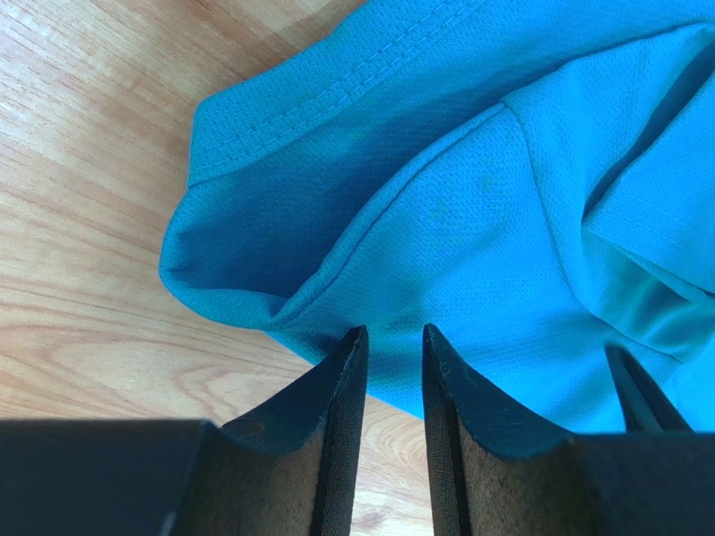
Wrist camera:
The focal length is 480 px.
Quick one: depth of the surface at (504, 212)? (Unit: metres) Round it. About 0.13m.
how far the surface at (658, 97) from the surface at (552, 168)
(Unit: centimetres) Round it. About 4cm, straight-line.
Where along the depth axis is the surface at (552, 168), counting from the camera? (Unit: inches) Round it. I'd say 5in.
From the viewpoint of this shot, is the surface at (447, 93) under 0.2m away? Yes
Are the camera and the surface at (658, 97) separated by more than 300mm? No
